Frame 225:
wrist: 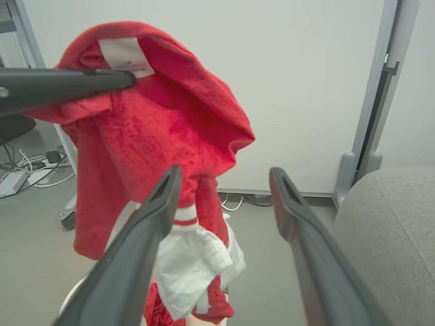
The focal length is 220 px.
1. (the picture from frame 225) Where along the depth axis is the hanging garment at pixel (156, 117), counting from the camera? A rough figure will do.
~6 inches
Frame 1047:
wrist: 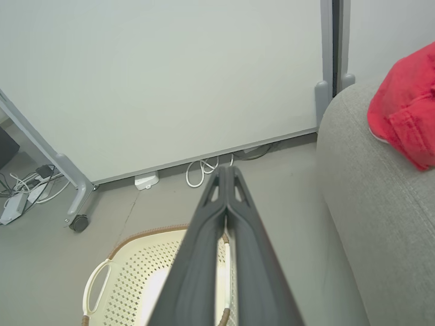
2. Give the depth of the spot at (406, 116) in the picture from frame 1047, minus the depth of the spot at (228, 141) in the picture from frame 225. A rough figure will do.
2 inches
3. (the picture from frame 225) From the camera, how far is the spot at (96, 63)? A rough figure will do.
~5 inches
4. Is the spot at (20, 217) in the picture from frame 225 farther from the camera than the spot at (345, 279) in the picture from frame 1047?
yes
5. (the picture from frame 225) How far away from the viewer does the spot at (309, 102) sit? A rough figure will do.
~24 inches
